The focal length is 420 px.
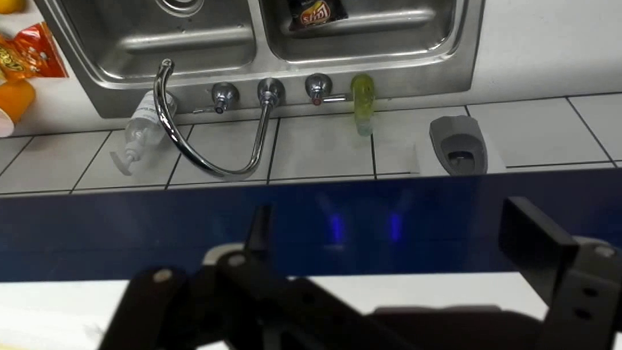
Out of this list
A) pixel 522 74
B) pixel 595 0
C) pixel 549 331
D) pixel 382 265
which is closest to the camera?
pixel 549 331

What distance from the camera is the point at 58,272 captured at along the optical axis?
0.813 ft

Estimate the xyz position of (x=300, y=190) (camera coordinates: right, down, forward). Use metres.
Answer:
(-0.007, 0.010, 0.277)

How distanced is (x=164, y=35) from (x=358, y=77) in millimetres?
453

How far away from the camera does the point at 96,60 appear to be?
890 mm

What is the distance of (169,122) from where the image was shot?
0.592m

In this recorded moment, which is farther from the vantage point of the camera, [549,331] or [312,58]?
[312,58]

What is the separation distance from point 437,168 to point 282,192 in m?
0.491

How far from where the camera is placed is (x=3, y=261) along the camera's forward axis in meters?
0.259

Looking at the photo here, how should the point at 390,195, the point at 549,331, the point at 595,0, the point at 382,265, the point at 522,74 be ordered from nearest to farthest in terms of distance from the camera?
the point at 549,331 → the point at 382,265 → the point at 390,195 → the point at 595,0 → the point at 522,74

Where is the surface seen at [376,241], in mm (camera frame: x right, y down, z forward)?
(37, 38, 239)

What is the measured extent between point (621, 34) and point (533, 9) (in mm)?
181

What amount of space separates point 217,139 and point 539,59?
0.680 m

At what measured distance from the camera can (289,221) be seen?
25.8cm

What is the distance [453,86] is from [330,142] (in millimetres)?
281

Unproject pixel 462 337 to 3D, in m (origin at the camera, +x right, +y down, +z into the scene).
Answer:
(0.032, 0.034, 0.088)

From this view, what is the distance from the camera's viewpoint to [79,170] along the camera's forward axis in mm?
894

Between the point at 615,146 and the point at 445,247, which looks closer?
the point at 445,247

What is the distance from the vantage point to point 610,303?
0.278 feet

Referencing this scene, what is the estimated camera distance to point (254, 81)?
0.882 meters

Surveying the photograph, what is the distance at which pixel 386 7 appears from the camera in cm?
89.0

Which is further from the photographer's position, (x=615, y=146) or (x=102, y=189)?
(x=102, y=189)

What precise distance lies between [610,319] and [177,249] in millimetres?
219
